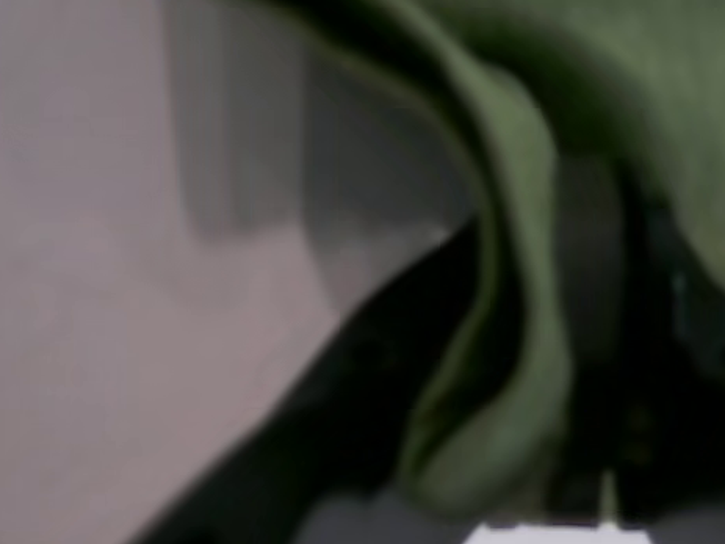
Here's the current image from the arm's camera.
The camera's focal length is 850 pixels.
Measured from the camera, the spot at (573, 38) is 0.111 meters away.
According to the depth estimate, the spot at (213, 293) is 0.122 meters from the camera.
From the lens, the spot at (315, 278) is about 0.120 meters away.
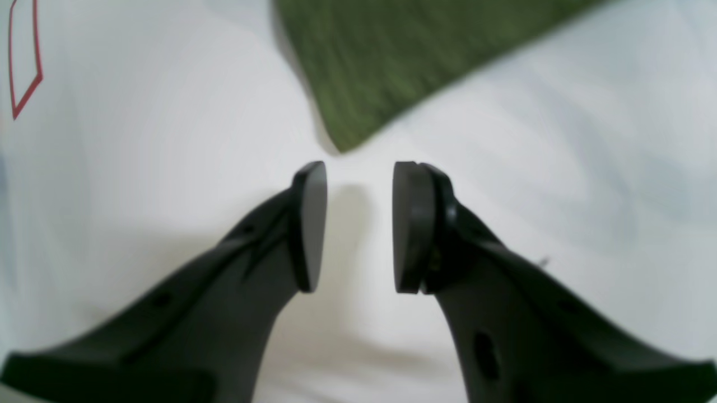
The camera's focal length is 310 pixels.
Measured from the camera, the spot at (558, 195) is 0.114 meters away.
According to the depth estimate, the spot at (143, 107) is 0.211 meters from the camera.
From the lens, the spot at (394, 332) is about 0.153 meters away.
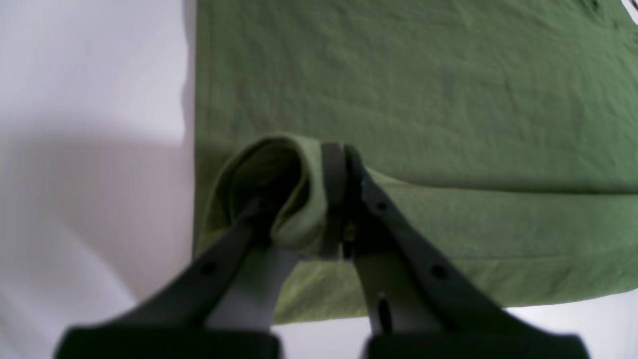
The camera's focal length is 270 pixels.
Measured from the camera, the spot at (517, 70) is 0.245 meters away.
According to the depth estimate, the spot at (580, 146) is 0.247 meters from the camera.
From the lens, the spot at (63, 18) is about 0.171 meters away.
